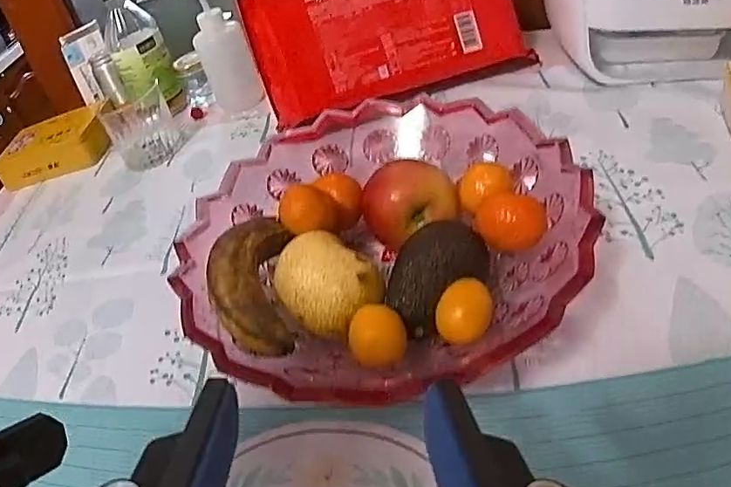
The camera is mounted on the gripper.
Tell me how far it is between the tangerine at pixel [509, 221] and the apple at pixel [407, 193]. [meters]
Answer:
Around 0.076 m.
Tell me how far it is between the avocado at pixel [441, 252] and the pink fruit bowl at pixel [534, 287]. [meters]
Answer:
Around 0.058 m.
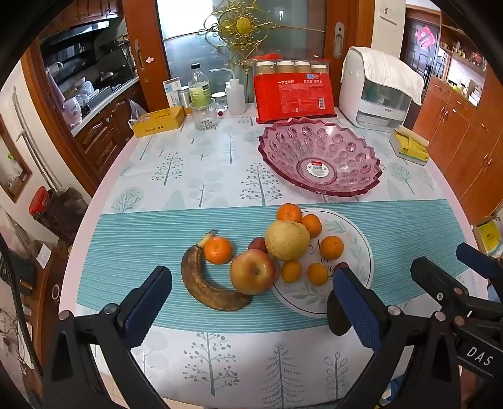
Tell me how far it is between the red-yellow apple at pixel [252, 270] and the brown banana at pixel [217, 299]. [meters]
Answer:
Around 0.066 m.
